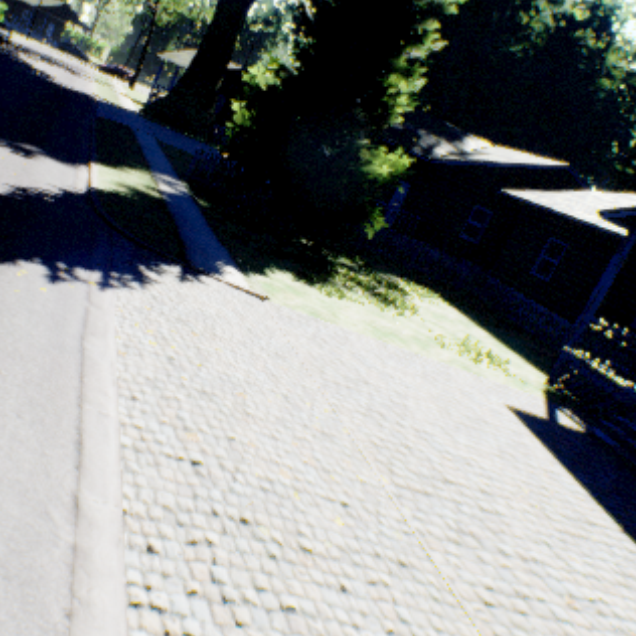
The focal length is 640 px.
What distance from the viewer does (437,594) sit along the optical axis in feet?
21.0

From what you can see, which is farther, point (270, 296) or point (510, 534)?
point (270, 296)

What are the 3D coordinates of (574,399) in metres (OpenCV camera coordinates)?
(6.10, 1.83, 17.21)

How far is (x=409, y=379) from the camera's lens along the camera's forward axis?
489 inches

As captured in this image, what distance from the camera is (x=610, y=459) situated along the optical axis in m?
13.8

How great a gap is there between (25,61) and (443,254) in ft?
109

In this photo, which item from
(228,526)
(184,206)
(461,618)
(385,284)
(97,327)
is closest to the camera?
(228,526)

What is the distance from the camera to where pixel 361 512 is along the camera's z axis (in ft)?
23.0

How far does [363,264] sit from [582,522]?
1382 centimetres

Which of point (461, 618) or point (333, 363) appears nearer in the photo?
point (461, 618)

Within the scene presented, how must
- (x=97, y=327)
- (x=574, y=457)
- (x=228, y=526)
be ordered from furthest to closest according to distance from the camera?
(x=574, y=457) → (x=97, y=327) → (x=228, y=526)

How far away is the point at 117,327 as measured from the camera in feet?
26.7

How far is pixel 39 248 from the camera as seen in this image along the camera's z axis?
9.39 meters

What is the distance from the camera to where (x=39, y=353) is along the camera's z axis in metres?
6.62

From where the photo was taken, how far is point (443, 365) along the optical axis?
14663mm

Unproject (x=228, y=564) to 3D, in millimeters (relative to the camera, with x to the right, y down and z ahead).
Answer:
(-723, 1849, 5193)

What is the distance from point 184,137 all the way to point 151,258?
30.5 m

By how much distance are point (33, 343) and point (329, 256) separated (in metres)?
15.2

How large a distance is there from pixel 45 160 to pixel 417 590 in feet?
44.6

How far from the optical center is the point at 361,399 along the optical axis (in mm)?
10178

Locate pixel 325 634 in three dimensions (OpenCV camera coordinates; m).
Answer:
(0.00, 2.23, 5.04)

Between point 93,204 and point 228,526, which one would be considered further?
point 93,204

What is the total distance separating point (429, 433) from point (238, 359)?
10.4 feet
